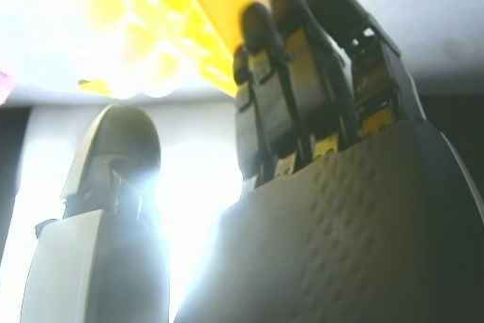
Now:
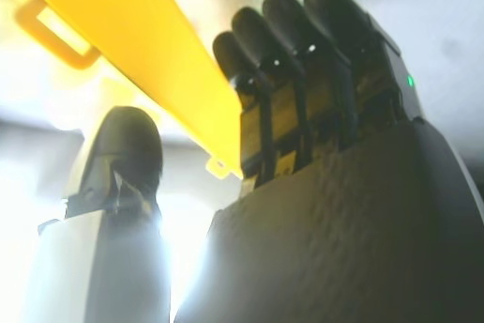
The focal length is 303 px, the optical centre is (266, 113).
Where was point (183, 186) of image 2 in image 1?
[206, 139]
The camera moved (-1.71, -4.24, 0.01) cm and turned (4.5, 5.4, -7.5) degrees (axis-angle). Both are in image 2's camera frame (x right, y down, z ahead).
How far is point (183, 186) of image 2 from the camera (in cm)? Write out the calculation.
Match in image 1: (206, 139)
Lens distortion: small
With the camera's turn undone = (206, 139) rotated by (-4.5, -5.4, 7.5) degrees = (170, 154)
Disparity in y = 154 − 186 = -32 px
Pixels from centre = 154 − 113 = 41 px
Depth = (focal length × move down − pixels from centre × move ahead) / disparity = (303 × (-4.24) − 41 × 0.01) / (-32) = (-1284.72 − 0.41) / (-32) = -1285.13 / (-32) = 40.2 cm
